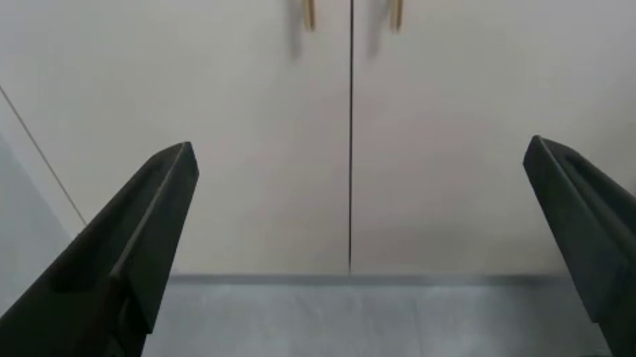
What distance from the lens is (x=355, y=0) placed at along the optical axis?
1.264 ft

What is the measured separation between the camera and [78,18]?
15.95 inches

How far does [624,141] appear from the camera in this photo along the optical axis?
19.54 inches

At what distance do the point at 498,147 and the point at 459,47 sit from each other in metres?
0.14

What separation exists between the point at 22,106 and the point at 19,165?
0.11m

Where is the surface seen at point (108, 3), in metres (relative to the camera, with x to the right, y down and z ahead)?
(-0.185, -0.155, 0.394)

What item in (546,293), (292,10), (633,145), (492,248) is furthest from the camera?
(546,293)

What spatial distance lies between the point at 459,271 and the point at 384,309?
0.489ft

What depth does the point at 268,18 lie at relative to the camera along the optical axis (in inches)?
15.69

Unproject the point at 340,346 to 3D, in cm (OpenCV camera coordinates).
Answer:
(3.7, 27.0, 71.2)

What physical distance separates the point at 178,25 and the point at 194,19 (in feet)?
0.06

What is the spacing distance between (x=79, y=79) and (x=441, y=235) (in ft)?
1.57

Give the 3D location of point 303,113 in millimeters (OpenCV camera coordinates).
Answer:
(-15, -69, 473)

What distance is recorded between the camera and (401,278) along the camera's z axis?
0.77m

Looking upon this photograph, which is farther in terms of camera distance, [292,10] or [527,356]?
[527,356]

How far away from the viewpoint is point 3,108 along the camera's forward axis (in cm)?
49.7

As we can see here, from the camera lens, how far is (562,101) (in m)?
0.46

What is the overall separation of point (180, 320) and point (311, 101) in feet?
1.61

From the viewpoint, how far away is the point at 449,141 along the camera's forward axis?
49.6 centimetres

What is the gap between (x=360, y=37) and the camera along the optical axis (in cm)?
41.0

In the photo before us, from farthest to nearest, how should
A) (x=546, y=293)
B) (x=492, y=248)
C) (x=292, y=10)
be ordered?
(x=546, y=293) > (x=492, y=248) > (x=292, y=10)

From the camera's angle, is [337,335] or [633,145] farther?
[337,335]

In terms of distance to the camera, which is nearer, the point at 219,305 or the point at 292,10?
the point at 292,10
